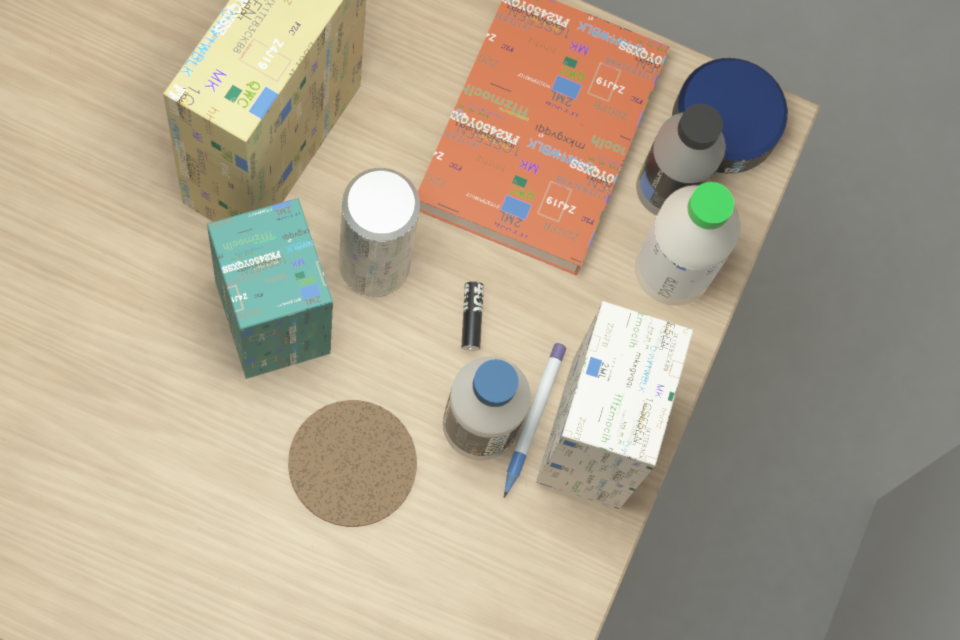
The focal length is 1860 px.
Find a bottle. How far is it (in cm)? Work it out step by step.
Position in the image: (681, 155)
Edges: (652, 145), (713, 175)
Apparent span = sqrt((713 - 652)^2 + (175 - 145)^2) = 68 px
Physical span: about 4.9 cm
Distance from the camera = focal length * physical span / apparent span = 1860 * 4.9 / 68 = 134.0 cm
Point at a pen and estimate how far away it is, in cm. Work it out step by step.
Position in the image: (534, 415)
Edges: (504, 497), (560, 344)
Apparent span = sqrt((560 - 504)^2 + (497 - 344)^2) = 163 px
Physical span: about 12.2 cm
Distance from the camera = focal length * physical span / apparent span = 1860 * 12.2 / 163 = 139.2 cm
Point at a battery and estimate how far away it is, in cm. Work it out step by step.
Position in the image: (472, 316)
Edges: (470, 350), (474, 281)
Apparent span = sqrt((474 - 470)^2 + (350 - 281)^2) = 69 px
Physical span: about 5.2 cm
Distance from the camera = focal length * physical span / apparent span = 1860 * 5.2 / 69 = 140.2 cm
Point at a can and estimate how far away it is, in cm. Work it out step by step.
Position in the image: (739, 108)
Edges: (699, 66), (768, 154)
Apparent span = sqrt((768 - 699)^2 + (154 - 66)^2) = 112 px
Physical span: about 8.6 cm
Distance from the camera = focal length * physical span / apparent span = 1860 * 8.6 / 112 = 142.8 cm
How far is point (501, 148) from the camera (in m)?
1.402
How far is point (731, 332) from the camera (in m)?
2.367
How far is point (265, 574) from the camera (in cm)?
131.6
